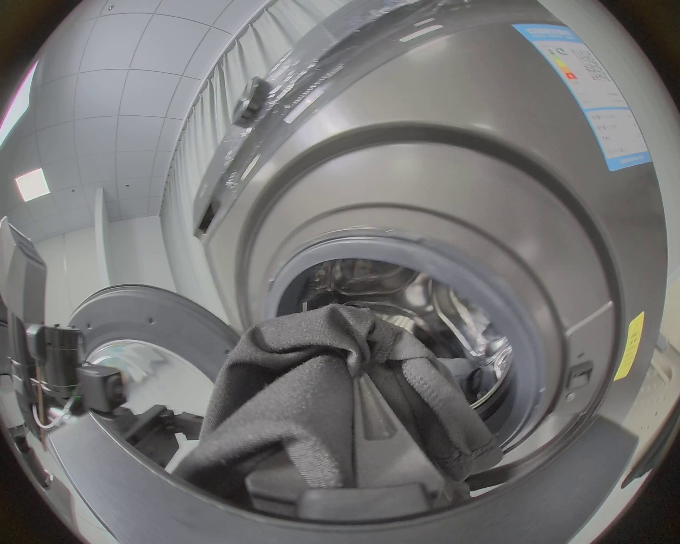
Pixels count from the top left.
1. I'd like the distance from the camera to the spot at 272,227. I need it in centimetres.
Depth: 19.3 centimetres.
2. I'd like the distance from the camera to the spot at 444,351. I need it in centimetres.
Depth: 38.9 centimetres.
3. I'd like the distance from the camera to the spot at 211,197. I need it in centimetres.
Depth: 22.4 centimetres.
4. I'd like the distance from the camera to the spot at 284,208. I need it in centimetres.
Depth: 17.6 centimetres.
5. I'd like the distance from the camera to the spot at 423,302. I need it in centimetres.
Depth: 39.6 centimetres.
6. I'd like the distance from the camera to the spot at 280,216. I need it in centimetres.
Depth: 18.2 centimetres.
